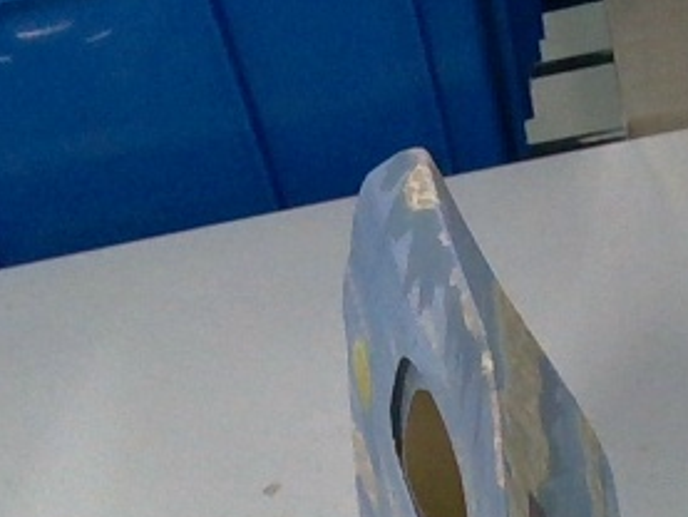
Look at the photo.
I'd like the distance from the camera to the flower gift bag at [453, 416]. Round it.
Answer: Close to 13cm.
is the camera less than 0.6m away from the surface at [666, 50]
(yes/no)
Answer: Yes.
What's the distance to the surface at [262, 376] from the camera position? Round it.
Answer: Roughly 41cm from the viewpoint.
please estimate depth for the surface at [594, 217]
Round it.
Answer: The depth is 42cm.
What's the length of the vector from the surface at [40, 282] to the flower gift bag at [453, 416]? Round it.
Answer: Estimated: 42cm.
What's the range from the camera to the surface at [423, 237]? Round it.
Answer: Estimated at 15cm.
